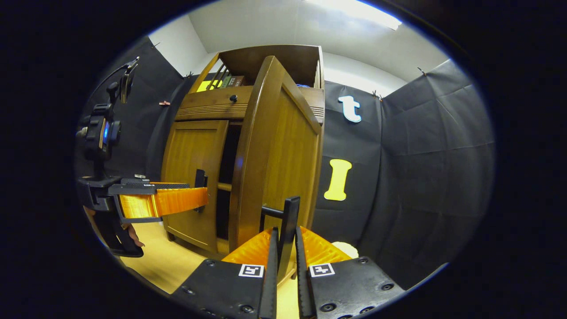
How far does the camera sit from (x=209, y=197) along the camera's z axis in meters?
0.370

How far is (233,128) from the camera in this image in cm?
43.2

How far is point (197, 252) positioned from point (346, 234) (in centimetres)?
101.4

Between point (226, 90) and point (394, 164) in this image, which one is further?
point (394, 164)

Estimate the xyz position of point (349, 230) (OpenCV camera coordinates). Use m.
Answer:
(0.506, 0.595, 0.902)

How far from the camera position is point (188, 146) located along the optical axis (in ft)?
1.291

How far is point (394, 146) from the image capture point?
2.599 feet

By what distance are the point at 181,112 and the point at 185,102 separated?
0.055 m

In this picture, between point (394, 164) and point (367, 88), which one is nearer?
point (394, 164)

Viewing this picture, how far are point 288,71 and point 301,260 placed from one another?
0.920 metres

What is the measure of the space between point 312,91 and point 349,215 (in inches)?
37.47

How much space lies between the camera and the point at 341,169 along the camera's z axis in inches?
36.36

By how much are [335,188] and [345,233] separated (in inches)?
17.28

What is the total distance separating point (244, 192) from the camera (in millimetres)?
121

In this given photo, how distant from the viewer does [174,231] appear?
0.375 m

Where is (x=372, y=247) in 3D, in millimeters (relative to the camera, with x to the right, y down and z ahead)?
(668, 725, 733)

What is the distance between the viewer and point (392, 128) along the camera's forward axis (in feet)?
2.687

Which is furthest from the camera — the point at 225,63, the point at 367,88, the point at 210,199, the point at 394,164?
the point at 367,88

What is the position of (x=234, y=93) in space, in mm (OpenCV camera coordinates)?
(-170, -267, 406)

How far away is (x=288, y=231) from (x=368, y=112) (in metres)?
1.197

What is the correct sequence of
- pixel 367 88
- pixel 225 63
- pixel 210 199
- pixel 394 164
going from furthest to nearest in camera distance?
1. pixel 367 88
2. pixel 394 164
3. pixel 225 63
4. pixel 210 199

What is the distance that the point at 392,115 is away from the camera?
82.3 centimetres

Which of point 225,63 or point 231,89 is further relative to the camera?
point 225,63
